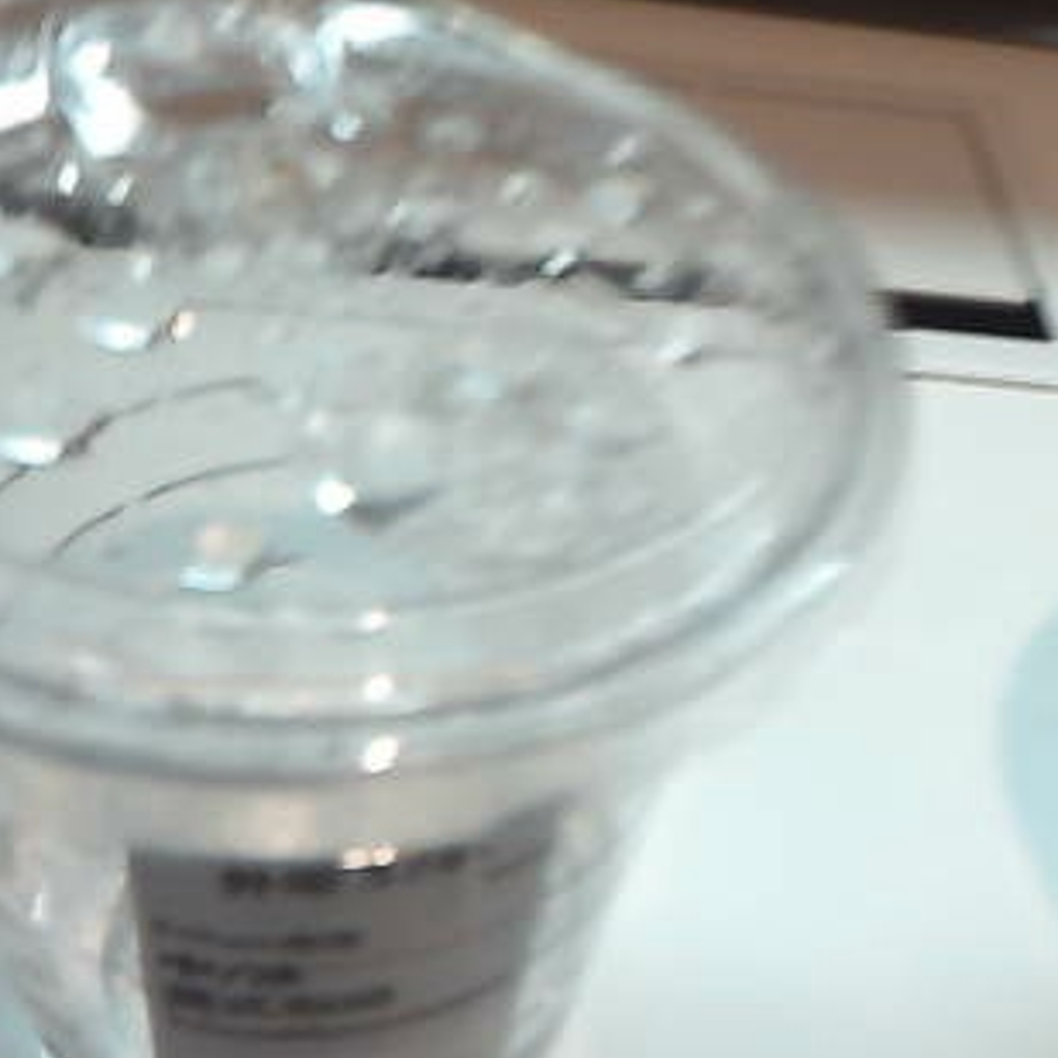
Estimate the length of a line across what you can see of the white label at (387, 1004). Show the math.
Actual span ≈ 3.2 cm
Edge pixels: (154, 1025), (513, 994)
Span in pixels = √((513 − 154)² + (1025 − 994)²) = 360 px
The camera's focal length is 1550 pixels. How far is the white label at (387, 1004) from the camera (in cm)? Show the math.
Depth = focal length × actual span ÷ span in pixels = 1550 × 3.2 ÷ 360 = 13.8 cm
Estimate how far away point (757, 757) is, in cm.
23.4
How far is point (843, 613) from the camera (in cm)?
25.4
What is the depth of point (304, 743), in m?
0.107
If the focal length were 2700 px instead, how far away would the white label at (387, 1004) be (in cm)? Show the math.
Depth = focal length × actual span ÷ span in pixels = 2700 × 3.2 ÷ 360 = 24.0 cm
